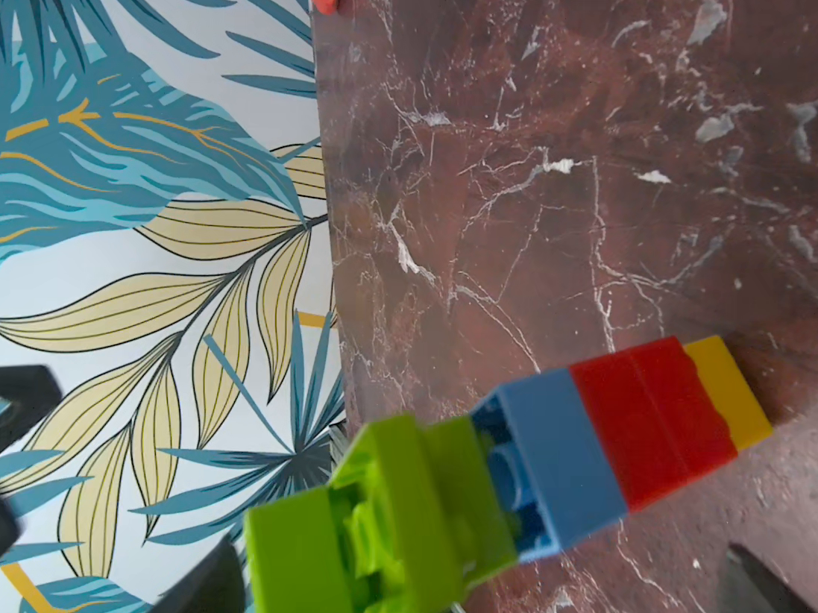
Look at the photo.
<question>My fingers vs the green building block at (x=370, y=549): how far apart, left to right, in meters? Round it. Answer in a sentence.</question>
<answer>For the fingers to line up with the green building block at (x=370, y=549), the hand should shift 0.02m left.</answer>
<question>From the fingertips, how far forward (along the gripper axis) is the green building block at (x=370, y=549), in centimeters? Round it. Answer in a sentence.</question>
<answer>The approach-axis offset between the TCP and the green building block at (x=370, y=549) is 1cm.</answer>
